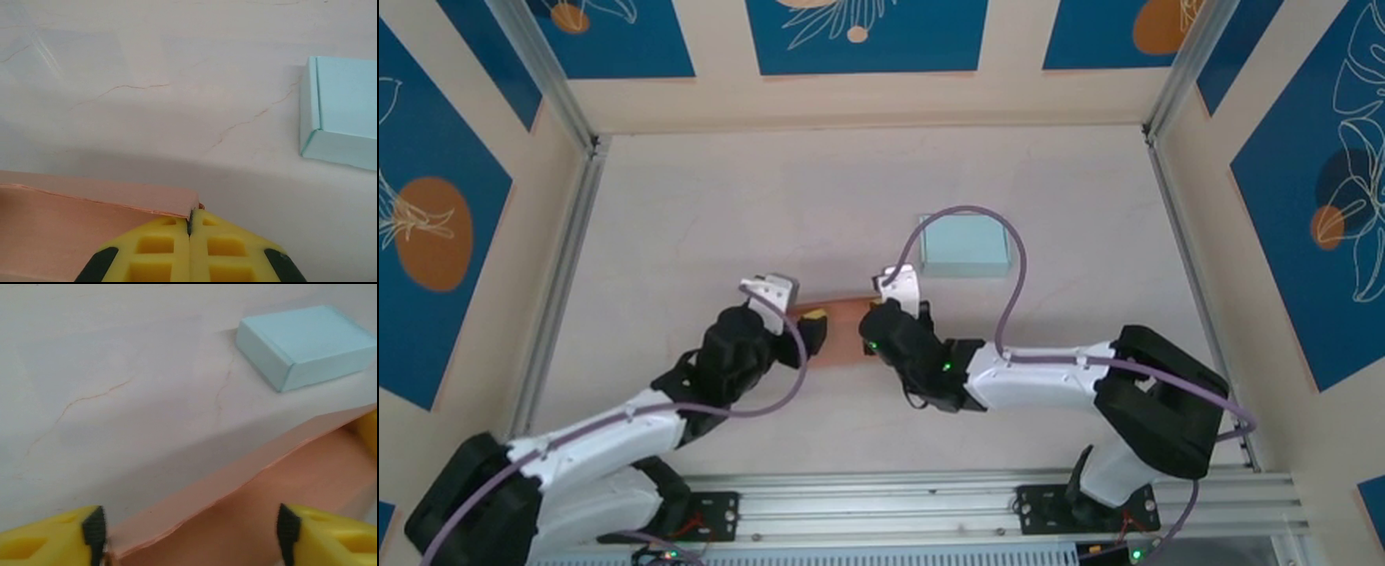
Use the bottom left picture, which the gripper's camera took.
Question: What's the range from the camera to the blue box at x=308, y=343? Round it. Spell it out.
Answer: thirty-two centimetres

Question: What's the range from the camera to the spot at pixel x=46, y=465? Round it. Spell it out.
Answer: twenty-three centimetres

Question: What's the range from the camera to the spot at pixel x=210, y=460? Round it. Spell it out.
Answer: twenty-five centimetres

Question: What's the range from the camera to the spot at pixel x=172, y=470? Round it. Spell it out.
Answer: twenty-four centimetres

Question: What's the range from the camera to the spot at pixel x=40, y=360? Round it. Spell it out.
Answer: thirty-one centimetres

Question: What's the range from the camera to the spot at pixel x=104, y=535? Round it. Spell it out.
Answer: nine centimetres

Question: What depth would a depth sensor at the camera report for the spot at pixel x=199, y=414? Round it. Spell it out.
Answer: twenty-nine centimetres

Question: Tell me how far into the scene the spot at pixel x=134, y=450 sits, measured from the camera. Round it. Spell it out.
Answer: twenty-five centimetres

